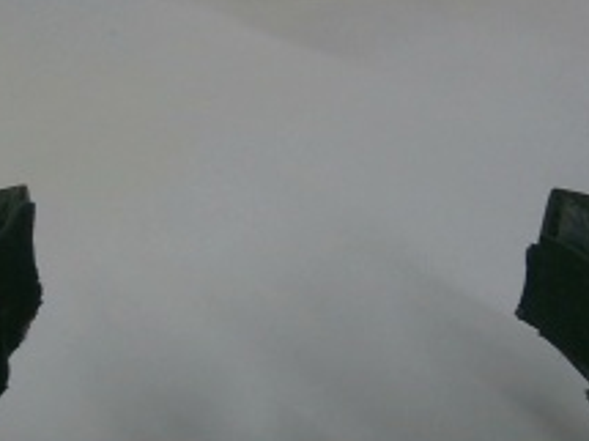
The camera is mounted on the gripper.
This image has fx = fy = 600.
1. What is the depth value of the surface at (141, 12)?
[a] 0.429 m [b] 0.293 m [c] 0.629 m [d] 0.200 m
b
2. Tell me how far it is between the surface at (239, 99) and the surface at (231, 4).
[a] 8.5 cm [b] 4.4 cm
a
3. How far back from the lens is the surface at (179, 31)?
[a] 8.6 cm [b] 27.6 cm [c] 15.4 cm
b
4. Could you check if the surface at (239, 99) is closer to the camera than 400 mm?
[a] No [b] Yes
b
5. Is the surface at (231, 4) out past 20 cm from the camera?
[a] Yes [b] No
a
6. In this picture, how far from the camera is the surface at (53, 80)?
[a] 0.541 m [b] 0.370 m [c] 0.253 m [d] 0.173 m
c
